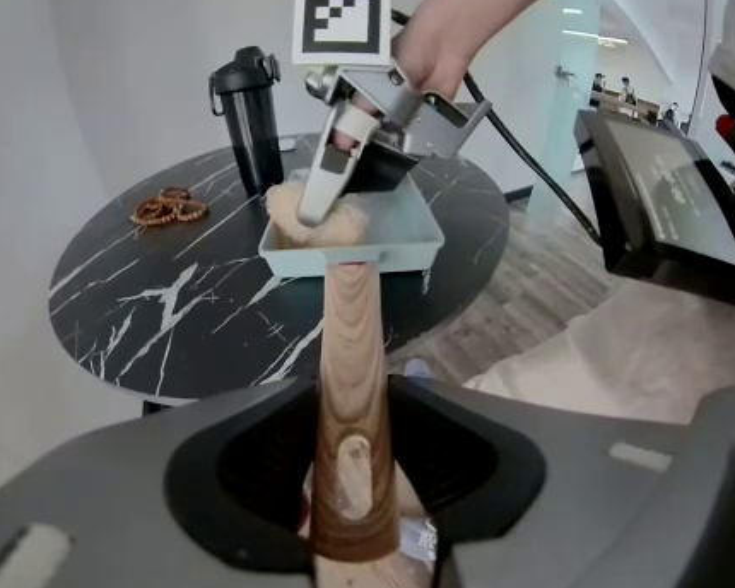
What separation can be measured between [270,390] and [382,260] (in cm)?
15.3

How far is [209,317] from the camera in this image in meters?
0.202

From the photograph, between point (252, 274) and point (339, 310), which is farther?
point (252, 274)

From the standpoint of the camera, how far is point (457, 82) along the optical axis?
0.505 ft

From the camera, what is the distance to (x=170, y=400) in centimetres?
15.2

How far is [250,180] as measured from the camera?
0.356 meters

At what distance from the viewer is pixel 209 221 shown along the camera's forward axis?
0.320m

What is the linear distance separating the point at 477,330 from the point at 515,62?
142.7cm

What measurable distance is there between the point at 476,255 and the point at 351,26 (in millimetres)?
228

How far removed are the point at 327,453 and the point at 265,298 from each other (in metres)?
0.158

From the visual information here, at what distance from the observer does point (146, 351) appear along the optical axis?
174mm

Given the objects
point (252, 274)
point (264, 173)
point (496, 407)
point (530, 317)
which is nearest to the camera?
point (496, 407)

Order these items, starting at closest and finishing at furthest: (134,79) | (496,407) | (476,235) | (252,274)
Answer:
(496,407) → (252,274) → (476,235) → (134,79)

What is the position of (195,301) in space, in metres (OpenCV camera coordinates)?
(-0.159, 0.012, 0.214)

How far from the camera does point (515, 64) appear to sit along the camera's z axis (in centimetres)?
96.5

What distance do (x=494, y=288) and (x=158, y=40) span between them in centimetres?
165.2

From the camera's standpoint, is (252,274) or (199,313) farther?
(252,274)

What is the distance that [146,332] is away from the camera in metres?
0.187

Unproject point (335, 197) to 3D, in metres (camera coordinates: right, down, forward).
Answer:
(-0.025, -0.078, 0.197)

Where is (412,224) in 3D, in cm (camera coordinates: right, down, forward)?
(4.9, -7.3, 26.7)

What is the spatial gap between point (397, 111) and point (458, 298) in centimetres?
15.4

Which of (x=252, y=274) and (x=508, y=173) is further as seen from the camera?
(x=508, y=173)

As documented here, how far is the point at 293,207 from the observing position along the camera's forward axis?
0.212 metres
